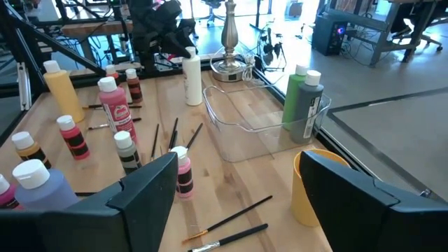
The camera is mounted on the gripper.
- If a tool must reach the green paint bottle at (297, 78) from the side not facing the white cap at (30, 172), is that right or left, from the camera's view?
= right
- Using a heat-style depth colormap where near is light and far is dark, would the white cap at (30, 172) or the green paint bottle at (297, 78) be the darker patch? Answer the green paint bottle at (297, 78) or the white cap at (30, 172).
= the green paint bottle
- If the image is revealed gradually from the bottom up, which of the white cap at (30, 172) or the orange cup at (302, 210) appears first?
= the orange cup
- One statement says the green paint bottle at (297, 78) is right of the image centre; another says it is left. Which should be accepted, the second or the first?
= the first
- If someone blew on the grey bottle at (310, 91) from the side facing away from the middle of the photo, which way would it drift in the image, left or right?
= left
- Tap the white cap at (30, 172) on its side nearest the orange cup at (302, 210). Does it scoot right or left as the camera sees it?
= left
